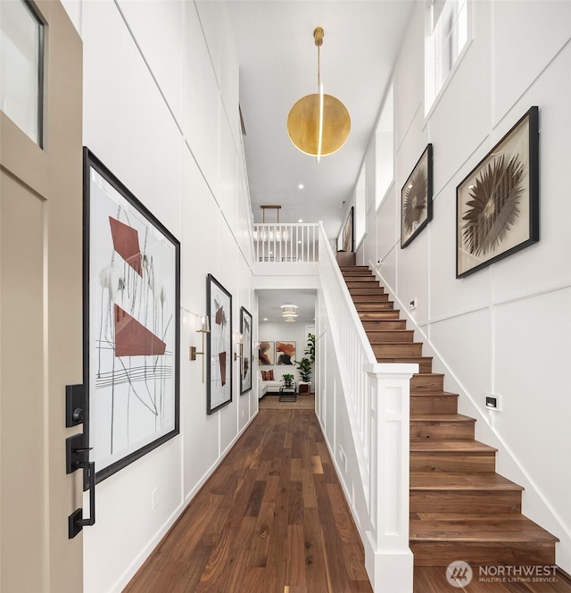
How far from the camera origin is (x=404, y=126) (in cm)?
561

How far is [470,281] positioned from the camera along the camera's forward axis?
3.40 meters

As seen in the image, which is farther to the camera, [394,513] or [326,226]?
[326,226]

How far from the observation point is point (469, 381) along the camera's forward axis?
11.1 ft

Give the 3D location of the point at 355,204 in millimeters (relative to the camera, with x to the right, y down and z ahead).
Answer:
(1819, -2399, 10328)

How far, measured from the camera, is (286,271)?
815cm

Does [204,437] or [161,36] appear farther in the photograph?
[204,437]

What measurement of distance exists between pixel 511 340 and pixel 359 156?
285 inches

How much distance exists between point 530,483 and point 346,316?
1786mm

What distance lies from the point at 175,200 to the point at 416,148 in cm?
350

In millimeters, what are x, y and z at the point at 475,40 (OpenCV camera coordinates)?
(1622, -2187, 3402)

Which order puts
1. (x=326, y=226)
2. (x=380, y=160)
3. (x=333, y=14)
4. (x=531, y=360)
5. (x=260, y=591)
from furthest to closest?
(x=326, y=226)
(x=380, y=160)
(x=333, y=14)
(x=531, y=360)
(x=260, y=591)

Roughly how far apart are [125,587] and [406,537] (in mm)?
1467

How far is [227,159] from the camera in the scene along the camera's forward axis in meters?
5.08

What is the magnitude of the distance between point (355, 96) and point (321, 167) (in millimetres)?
2727

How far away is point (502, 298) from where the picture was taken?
9.43ft

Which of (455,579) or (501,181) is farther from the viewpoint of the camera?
(501,181)

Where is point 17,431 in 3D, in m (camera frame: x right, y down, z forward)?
(-0.60, 0.30, 0.89)

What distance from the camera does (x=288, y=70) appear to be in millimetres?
6199

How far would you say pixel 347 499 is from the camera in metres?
3.24

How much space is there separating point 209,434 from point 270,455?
1354 mm

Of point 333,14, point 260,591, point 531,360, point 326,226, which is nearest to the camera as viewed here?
point 260,591

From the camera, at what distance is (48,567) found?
974mm
